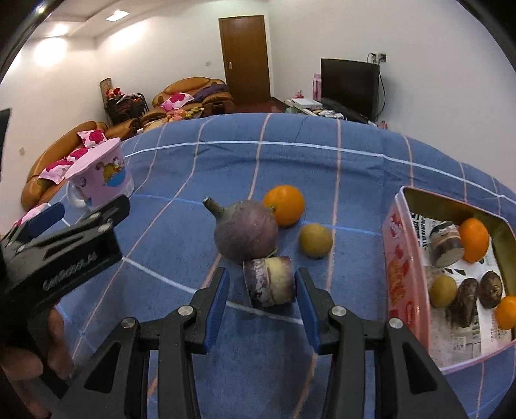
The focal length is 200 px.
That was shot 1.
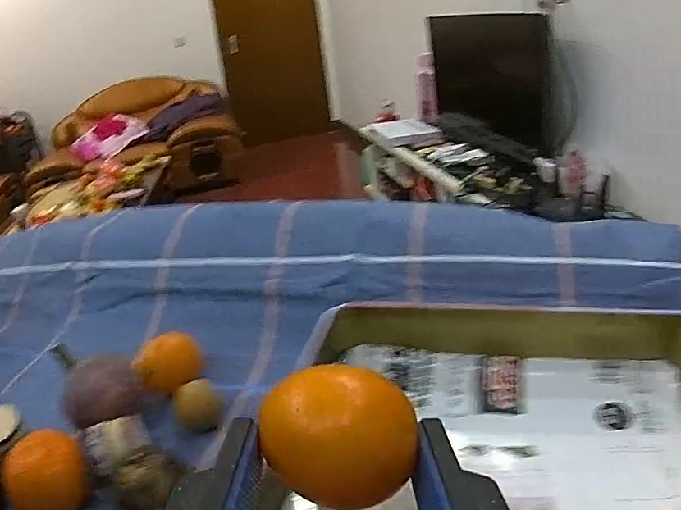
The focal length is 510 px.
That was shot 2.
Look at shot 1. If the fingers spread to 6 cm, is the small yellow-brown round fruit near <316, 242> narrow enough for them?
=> Yes.
